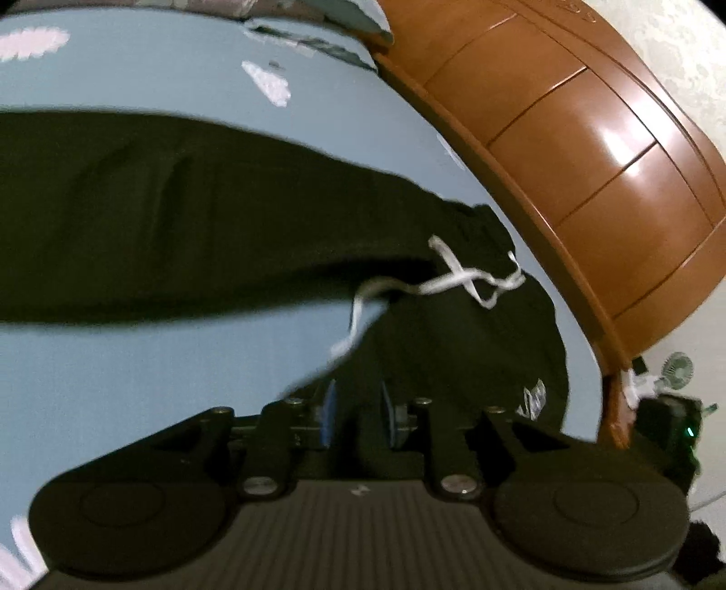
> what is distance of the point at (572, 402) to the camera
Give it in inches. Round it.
17 in
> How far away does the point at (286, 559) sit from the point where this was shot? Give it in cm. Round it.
4 cm
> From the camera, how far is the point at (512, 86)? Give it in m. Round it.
0.65 m
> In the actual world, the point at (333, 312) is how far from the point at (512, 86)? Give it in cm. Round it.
80 cm
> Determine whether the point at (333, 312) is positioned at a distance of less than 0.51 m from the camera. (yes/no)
yes
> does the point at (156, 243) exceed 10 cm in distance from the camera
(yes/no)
yes
